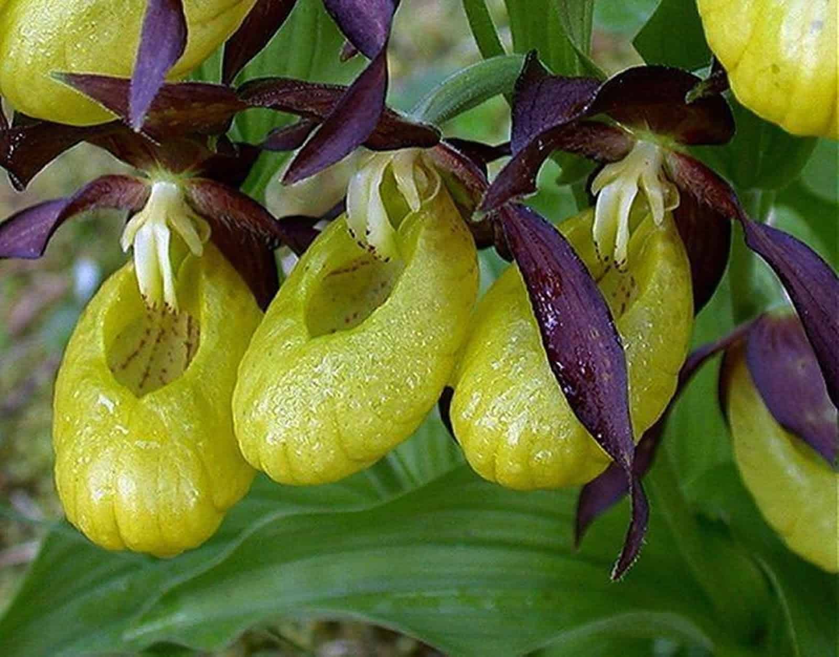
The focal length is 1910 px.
Prompt: what is distance of pixel (691, 210) to the camera
No need to be exact.
Response: 228 mm

Prompt: Work out how far the yellow pouch seen at (153, 409) is from the camera's viewpoint. No need to be exact.
Response: 227 mm

Prompt: Depth of the maroon petal seen at (579, 348) from the viewer? No need to be exact.
Response: 207 mm

Prompt: Depth estimate for pixel (103, 438), please. No need to be exact.
Response: 225 mm

